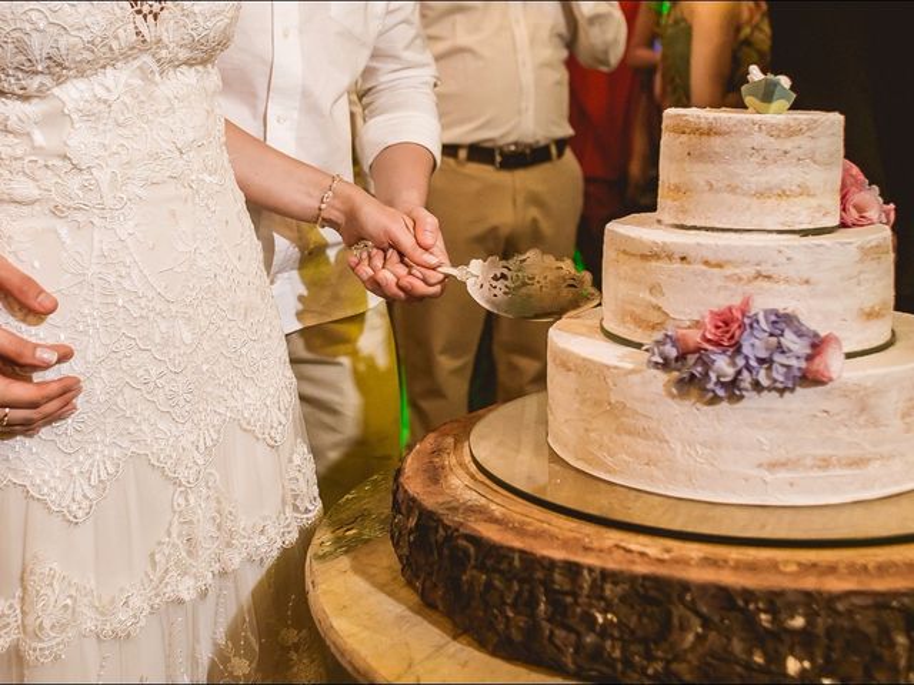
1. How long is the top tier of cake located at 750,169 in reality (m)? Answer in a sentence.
The true length of the top tier of cake located at 750,169, not its pixel size, is 0.16m.
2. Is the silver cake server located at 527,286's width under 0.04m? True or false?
False.
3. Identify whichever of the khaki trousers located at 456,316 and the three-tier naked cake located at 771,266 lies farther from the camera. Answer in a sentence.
Depth comparison of the khaki trousers located at 456,316 and the three-tier naked cake located at 771,266: the farther is the khaki trousers.
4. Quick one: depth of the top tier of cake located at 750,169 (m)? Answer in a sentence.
Along the camera's viewing axis, the top tier of cake located at 750,169 is 1.65m out.
